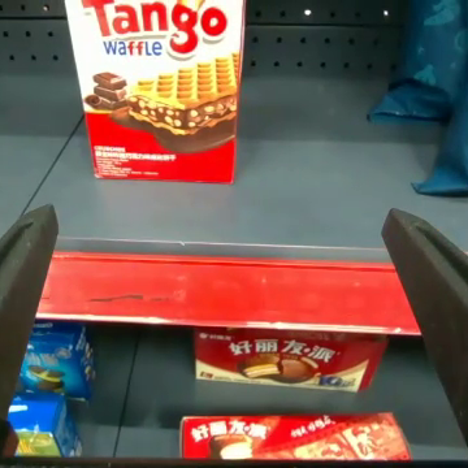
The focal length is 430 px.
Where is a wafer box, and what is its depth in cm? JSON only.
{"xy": [156, 47], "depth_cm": 25.8}
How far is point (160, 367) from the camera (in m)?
0.661
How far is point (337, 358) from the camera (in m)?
0.600
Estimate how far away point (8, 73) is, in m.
0.502
